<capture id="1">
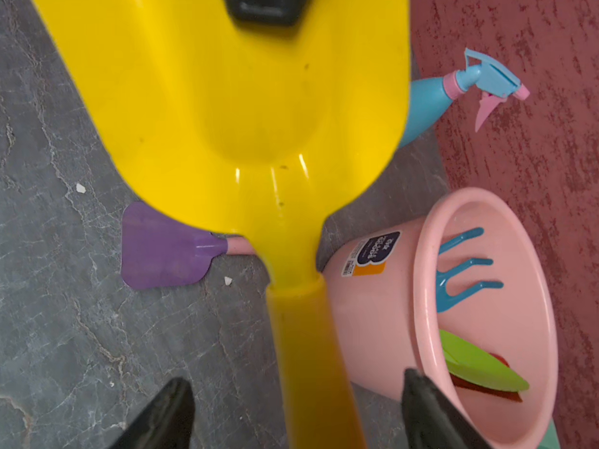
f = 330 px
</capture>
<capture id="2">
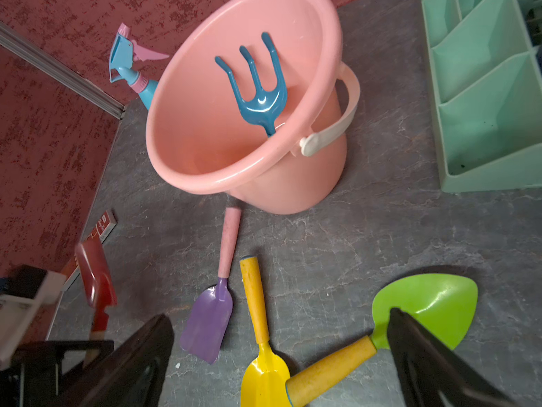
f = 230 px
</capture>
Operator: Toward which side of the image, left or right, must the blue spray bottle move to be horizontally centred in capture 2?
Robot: Right.
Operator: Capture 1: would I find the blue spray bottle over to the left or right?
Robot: Right.
